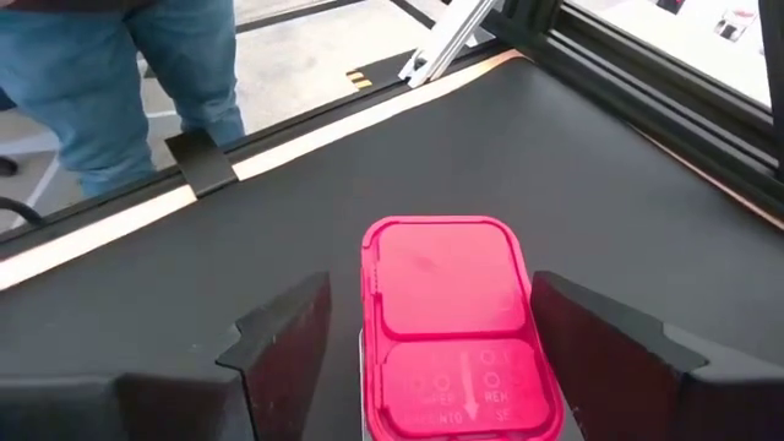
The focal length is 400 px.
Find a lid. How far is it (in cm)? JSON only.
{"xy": [458, 380], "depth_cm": 9.2}
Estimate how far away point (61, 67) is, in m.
0.51
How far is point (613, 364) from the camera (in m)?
0.07
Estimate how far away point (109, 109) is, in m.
0.59
